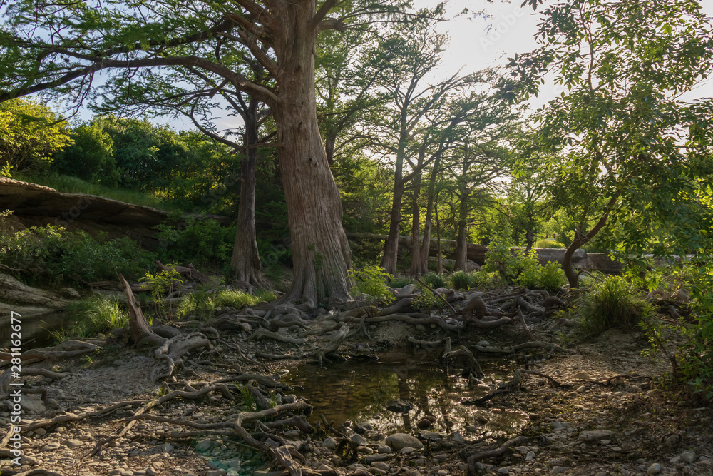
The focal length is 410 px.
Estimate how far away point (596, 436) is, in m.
3.289
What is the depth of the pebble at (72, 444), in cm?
336.5
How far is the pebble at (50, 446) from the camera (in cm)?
327.1
